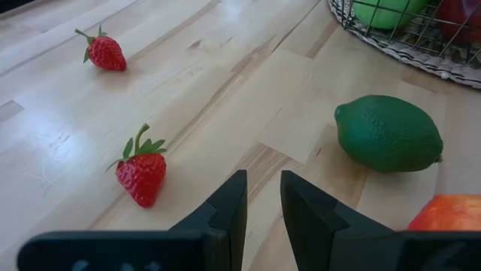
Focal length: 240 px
If the gripper moves 10 cm in the direction it points, is it still short of the strawberry at (141,172), or not? nope
On which side, left or right, of the fingers is the strawberry at (141,172)? left
